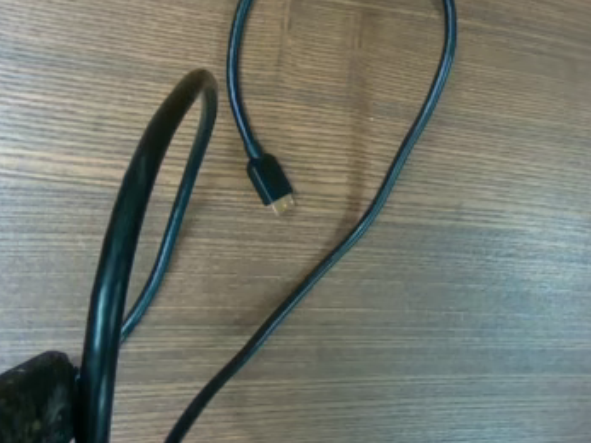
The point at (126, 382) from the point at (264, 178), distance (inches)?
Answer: 4.3 in.
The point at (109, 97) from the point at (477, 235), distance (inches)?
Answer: 7.6 in.
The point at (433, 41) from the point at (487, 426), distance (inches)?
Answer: 8.3 in.
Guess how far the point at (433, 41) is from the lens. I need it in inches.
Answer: 11.0 in.
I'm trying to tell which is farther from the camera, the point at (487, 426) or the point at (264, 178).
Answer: The point at (487, 426).
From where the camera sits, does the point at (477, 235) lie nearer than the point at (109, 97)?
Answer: Nope.
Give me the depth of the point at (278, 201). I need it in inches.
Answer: 10.3 in.
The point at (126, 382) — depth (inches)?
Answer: 10.0 in.
